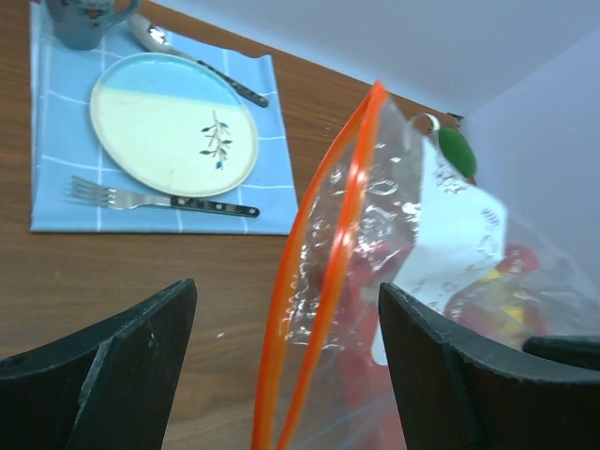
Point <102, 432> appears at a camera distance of 8 centimeters.
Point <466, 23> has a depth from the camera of 66 centimeters.
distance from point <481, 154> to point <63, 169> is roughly 89 centimeters
